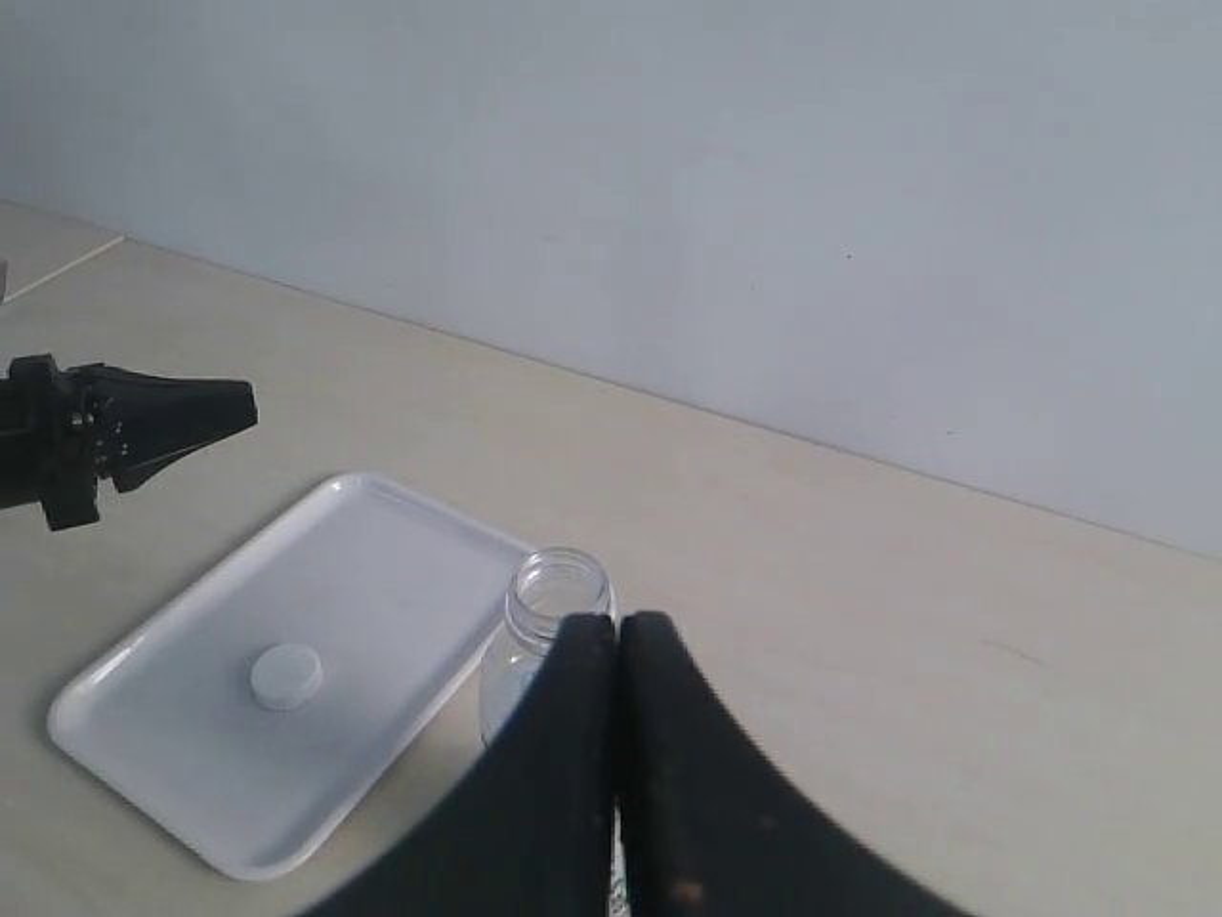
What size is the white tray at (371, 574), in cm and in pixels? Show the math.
Actual size ≈ 25.6 cm
Edge pixels: (150, 815), (425, 499)
Size in the image = √((425 - 150)² + (815 - 499)²) = 419 px
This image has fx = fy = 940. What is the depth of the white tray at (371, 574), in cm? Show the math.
Depth = focal length · actual size / size in the image = 940 · 25.6 / 419 = 57.4 cm
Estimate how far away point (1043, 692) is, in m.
0.57
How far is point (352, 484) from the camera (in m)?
0.69
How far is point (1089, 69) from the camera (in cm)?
50.3
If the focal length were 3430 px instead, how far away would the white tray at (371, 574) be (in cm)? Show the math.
Depth = focal length · actual size / size in the image = 3430 · 25.6 / 419 = 209.6 cm
